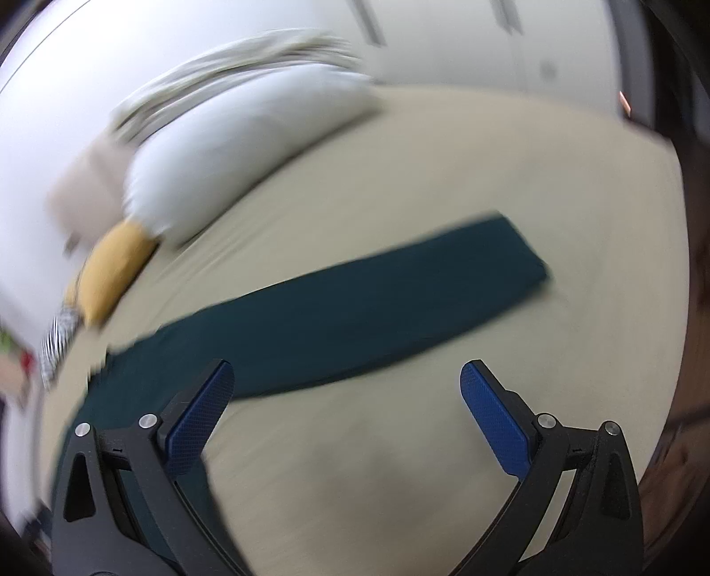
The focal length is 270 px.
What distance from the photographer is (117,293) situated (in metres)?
0.51

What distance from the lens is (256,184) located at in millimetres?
535

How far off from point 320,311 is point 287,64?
21.76 inches

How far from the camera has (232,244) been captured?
401mm

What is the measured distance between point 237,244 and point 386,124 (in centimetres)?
39.8

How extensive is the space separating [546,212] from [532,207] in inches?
0.68

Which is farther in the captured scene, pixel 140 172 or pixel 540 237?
pixel 140 172

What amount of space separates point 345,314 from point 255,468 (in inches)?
5.97

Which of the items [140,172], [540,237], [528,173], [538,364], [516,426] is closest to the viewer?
[516,426]

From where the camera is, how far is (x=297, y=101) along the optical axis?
1.478 ft

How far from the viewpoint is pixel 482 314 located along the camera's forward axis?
0.19 metres

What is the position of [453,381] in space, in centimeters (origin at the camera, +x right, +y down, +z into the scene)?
(7.2, 6.6, 16.6)

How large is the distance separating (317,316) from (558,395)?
0.678ft

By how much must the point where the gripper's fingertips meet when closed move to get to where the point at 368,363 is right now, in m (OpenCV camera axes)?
(0.015, 0.024, 0.070)

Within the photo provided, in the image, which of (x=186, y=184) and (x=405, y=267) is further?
(x=186, y=184)

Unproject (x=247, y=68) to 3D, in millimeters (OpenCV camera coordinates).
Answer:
(-209, -456, 414)

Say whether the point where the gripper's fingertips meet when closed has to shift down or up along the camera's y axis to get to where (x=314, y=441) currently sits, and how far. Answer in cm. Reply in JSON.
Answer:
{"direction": "down", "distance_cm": 7.7}

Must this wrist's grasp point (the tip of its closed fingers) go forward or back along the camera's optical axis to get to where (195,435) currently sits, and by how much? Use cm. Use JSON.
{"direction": "back", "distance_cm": 5.5}

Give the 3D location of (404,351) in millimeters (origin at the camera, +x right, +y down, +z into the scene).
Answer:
(43, 50, 195)

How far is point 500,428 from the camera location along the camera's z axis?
0.07m

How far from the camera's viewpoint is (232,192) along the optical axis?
0.50 metres

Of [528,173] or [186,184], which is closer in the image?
[528,173]

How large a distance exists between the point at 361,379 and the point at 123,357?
1.379 feet

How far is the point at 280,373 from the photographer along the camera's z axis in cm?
21.9

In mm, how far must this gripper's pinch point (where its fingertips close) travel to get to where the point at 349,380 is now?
76

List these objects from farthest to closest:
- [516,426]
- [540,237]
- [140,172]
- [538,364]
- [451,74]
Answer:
1. [451,74]
2. [140,172]
3. [540,237]
4. [538,364]
5. [516,426]

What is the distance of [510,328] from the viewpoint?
17.2 cm
